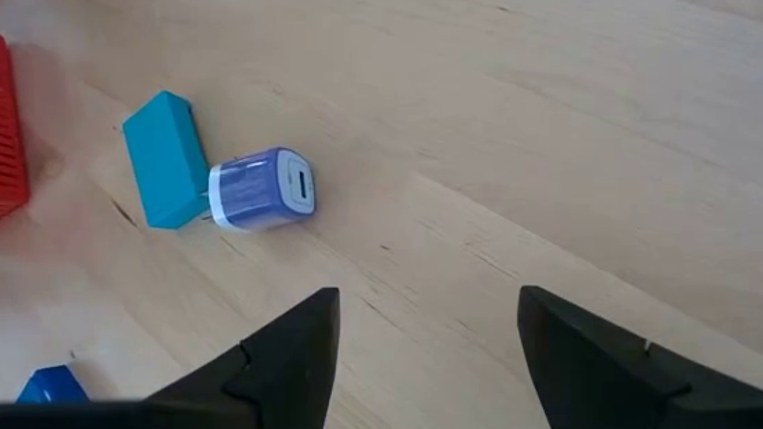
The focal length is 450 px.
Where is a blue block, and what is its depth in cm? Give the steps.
Location: (170, 170)
Opposite edges: (152, 98), (184, 223)
Span in pixels = √((184 - 152)² + (223 - 98)²) = 129 px
Physical span ≈ 6.7 cm
Depth = focal length · physical span / span in pixels = 450 · 6.7 / 129 = 23.4 cm
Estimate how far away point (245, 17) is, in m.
0.231
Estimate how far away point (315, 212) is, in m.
0.203
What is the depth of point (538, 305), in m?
0.094
